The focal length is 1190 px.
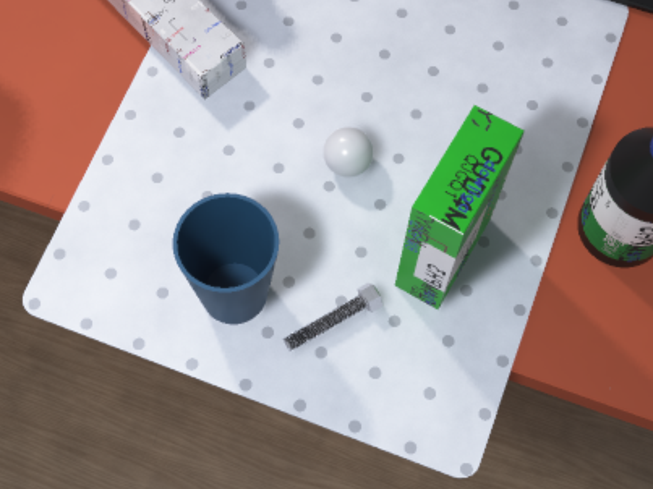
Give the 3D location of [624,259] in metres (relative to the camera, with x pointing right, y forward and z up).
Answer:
(0.230, 0.913, -0.012)

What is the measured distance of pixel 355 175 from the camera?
0.933 meters

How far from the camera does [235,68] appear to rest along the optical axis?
0.970m

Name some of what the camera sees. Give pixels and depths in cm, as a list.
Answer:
- box [456,206]: 77.0 cm
- cup [227,255]: 90.4 cm

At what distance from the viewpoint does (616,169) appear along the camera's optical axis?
835mm

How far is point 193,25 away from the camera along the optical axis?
95.3 centimetres

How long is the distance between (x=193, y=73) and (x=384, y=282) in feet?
0.742

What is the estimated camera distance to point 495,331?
0.906 metres

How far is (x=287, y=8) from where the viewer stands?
100.6 centimetres

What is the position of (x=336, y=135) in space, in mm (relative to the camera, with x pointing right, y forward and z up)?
(8, 924, 85)

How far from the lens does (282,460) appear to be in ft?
5.796

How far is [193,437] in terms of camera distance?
177.6cm
